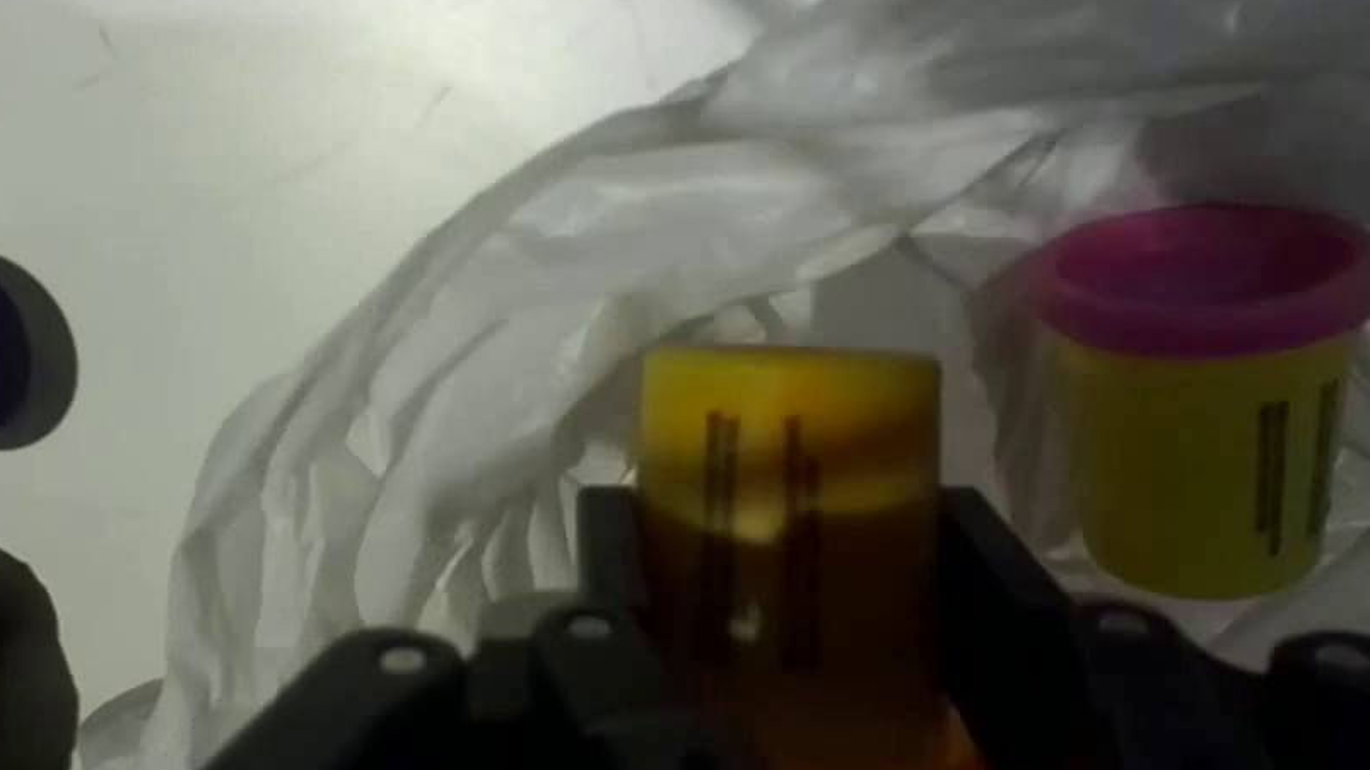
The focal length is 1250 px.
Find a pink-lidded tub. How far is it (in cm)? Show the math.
Pixel: (1215, 446)
Edges: (1205, 204), (1205, 600)
Apparent size = 600 - 204 = 396 px
Real size ≈ 6.6 cm
Depth = focal length * real size / apparent size = 1250 * 6.6 / 396 = 20.8 cm
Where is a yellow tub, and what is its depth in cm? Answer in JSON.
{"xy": [786, 431], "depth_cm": 15.6}
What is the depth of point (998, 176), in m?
0.216
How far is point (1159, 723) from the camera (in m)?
0.102
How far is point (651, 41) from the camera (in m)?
0.234
